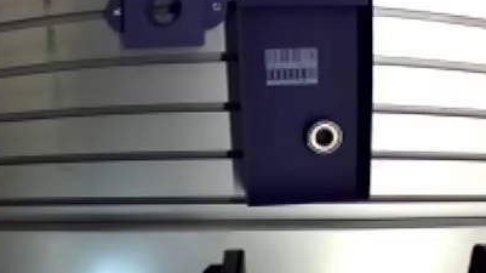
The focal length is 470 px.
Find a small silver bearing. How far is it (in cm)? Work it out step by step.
Position in the image: (324, 136)
Edges: (307, 137), (342, 137)
Apparent span = 342 - 307 = 35 px
Real span ≈ 3.5 cm
Depth = focal length · real span / apparent span = 470 · 3.5 / 35 = 47.0 cm
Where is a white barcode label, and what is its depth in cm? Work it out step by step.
Position in the image: (292, 70)
Edges: (266, 67), (318, 65)
Apparent span = √((318 - 266)² + (67 - 65)²) = 52 px
Real span ≈ 5.1 cm
Depth = focal length · real span / apparent span = 470 · 5.1 / 52 = 46.1 cm
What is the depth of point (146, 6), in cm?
39.0
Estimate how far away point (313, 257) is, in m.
0.517
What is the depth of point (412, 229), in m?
0.509
